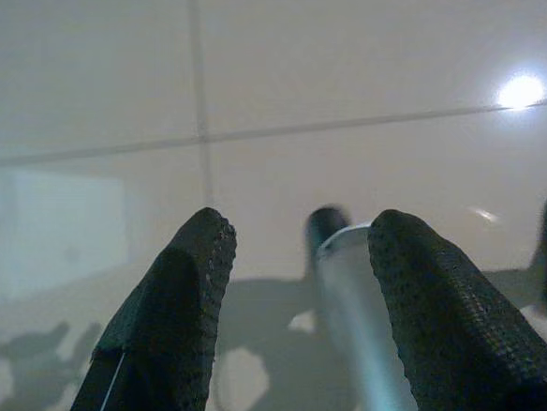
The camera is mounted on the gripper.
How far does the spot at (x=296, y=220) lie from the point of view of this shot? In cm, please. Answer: 63.2 centimeters
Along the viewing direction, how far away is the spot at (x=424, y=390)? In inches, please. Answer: 2.9 inches
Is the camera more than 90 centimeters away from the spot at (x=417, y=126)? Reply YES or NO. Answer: NO
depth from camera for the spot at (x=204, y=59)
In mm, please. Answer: 665 millimeters
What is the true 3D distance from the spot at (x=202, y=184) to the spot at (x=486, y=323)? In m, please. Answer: 0.617 meters
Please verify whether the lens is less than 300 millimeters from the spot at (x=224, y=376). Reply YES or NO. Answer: NO
